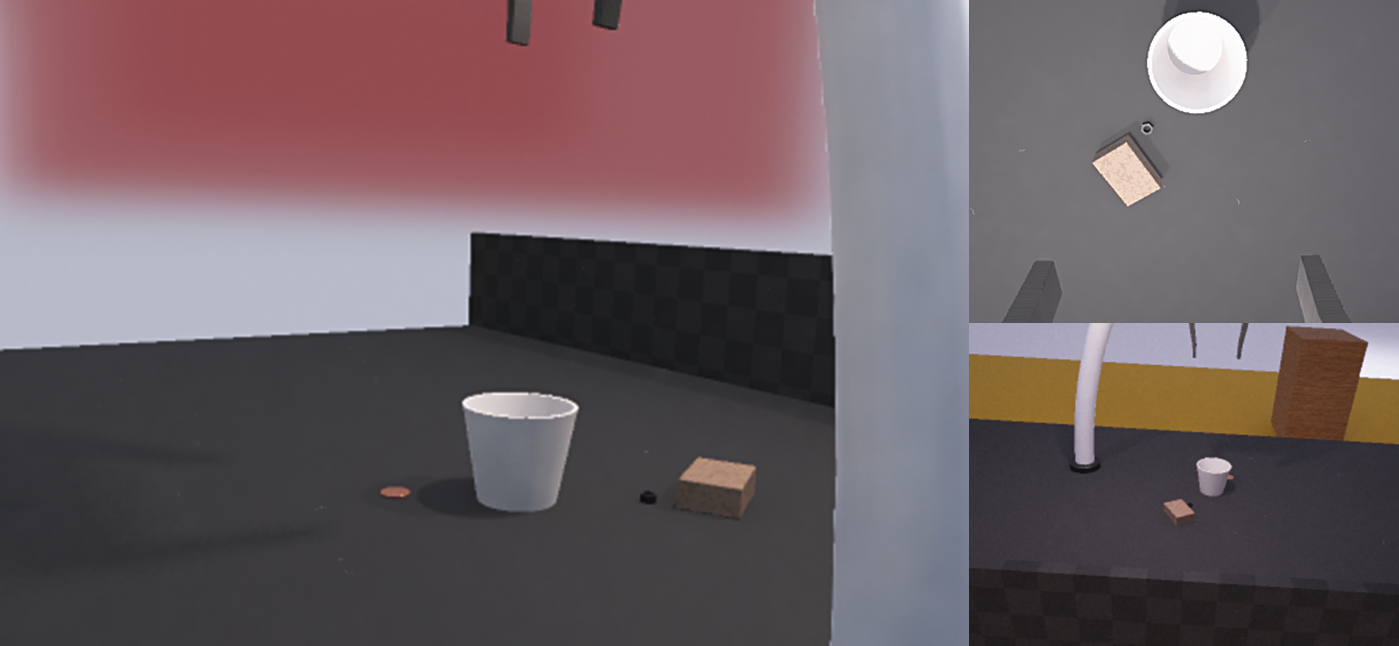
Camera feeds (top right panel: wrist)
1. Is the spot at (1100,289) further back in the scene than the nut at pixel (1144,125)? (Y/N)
Y
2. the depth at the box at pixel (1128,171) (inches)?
I'd estimate 20.9 inches.
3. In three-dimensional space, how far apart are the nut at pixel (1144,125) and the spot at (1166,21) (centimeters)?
I get 11.6 centimeters.
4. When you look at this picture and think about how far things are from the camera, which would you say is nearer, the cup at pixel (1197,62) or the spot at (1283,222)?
I'd say the cup at pixel (1197,62).
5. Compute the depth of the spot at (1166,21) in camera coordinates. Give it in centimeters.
Maybe 48.1 centimeters.
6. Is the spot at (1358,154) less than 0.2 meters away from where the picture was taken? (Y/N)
N
